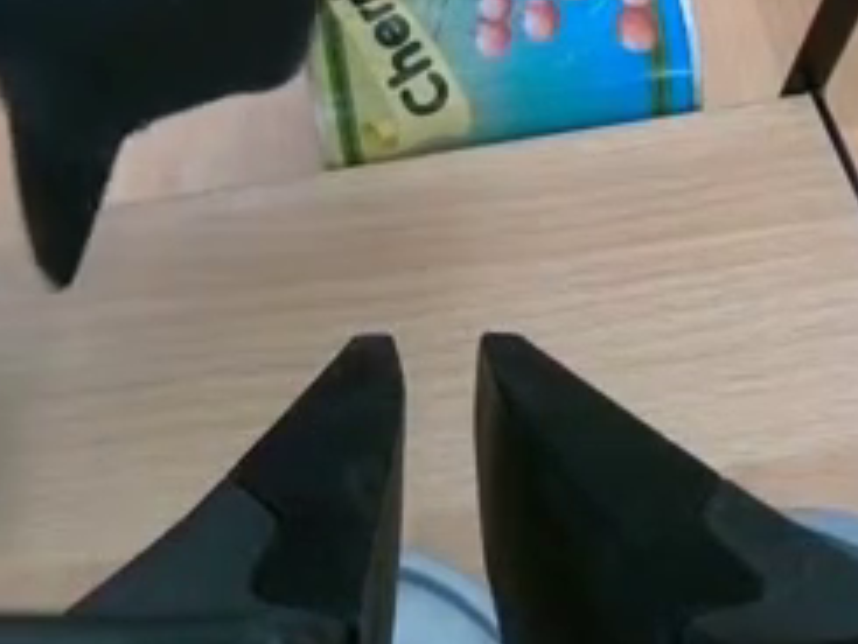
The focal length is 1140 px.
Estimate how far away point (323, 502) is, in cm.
7.1
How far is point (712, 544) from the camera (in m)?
0.07
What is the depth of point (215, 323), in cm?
27.1
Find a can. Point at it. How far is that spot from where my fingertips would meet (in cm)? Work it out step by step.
Where the fingertips would meet: at (431, 378), depth ≈ 11.0 cm
Can: at (506, 43), depth ≈ 28.7 cm
Ahead = object depth - fingertip depth = 28.7 - 11.0 = 17.7 cm
Right of the fingertips ≈ 3.5 cm
Down from the fingertips ≈ -5.4 cm
Straight-line distance = sqrt(ahead^2 + right^2 + down^2) = sqrt(17.7^2 + 3.5^2 + (-5.4)^2) = 18.8 cm
